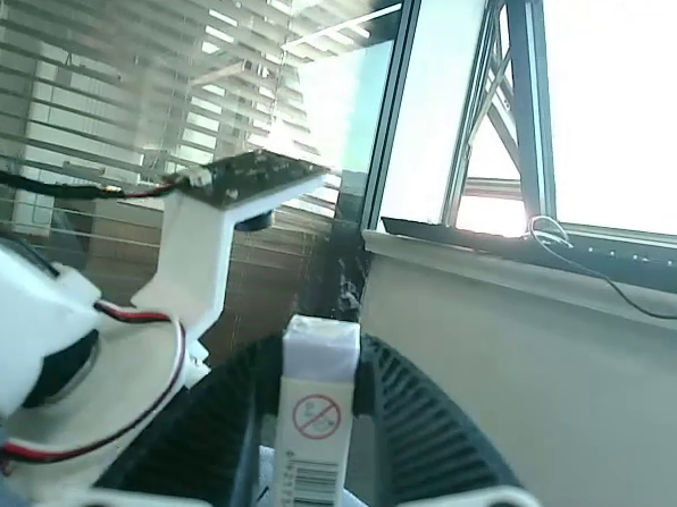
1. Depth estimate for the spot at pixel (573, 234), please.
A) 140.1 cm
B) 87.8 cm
B
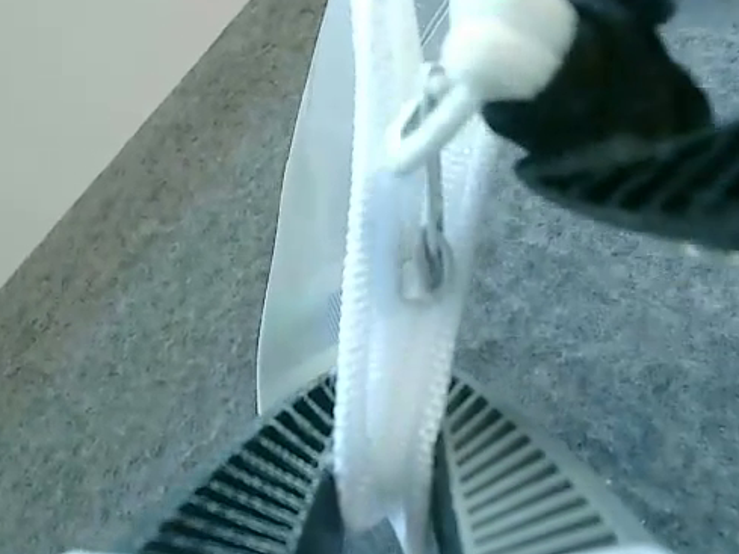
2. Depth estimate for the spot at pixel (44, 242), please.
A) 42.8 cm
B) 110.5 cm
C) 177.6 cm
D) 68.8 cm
A
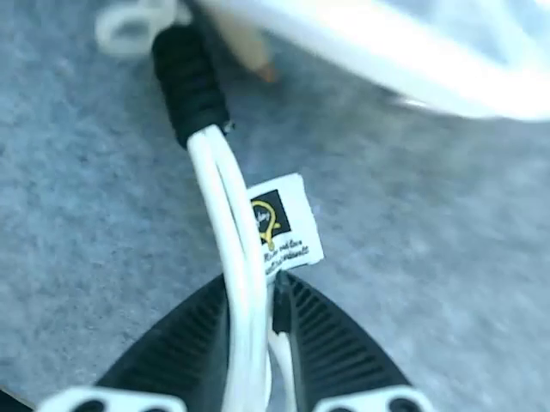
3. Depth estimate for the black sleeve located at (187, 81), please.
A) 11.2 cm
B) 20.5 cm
A
